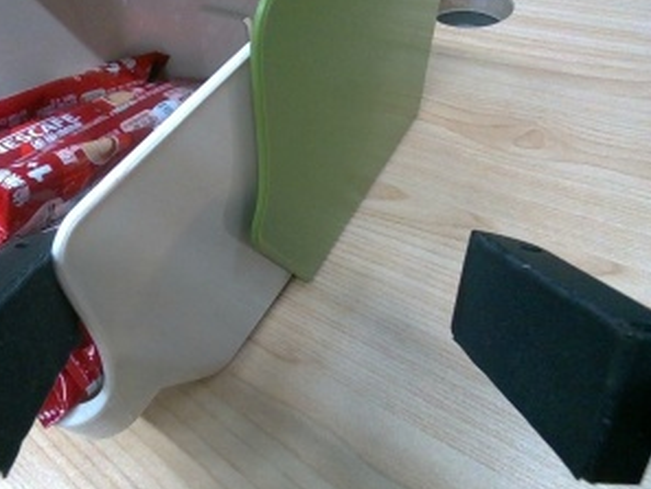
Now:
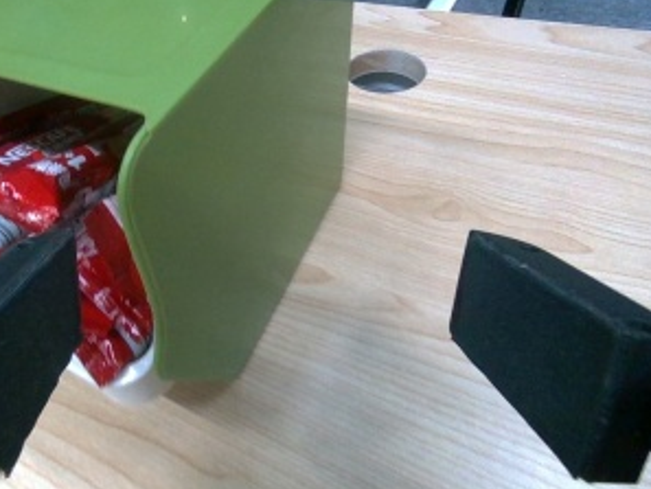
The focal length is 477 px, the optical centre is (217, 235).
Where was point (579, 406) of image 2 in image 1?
on the gripper
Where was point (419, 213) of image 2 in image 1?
[500, 141]
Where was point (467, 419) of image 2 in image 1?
hidden
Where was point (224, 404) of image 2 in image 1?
[297, 301]
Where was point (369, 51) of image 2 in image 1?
out of view
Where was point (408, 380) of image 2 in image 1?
hidden
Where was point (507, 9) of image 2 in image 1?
out of view
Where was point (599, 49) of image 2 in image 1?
out of view
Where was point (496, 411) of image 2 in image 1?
hidden
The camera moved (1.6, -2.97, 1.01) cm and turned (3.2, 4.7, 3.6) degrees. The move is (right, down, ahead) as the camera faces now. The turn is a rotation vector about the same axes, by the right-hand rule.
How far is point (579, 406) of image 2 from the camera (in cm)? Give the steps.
Match in image 1: it moves with the camera, so can't triangulate
Depth by eye ≈ 6.8 cm
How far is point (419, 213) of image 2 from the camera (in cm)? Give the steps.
Match in image 1: (500, 141)
Lens distortion: small
Without the rotation = (500, 141) rotated by (-3.2, -4.7, -3.6) degrees = (442, 156)
Shift in y = 156 - 213 = -57 px
Pixels from centre = 156 - 235 = -79 px
Depth = (focal length × move down - pixels from centre × move ahead) / shift = (477 × (-2.97) - (-79) × 1.01) / (-57) = (-1416.69 - (-79.79)) / (-57) = -1336.9 / (-57) = 23.5 cm
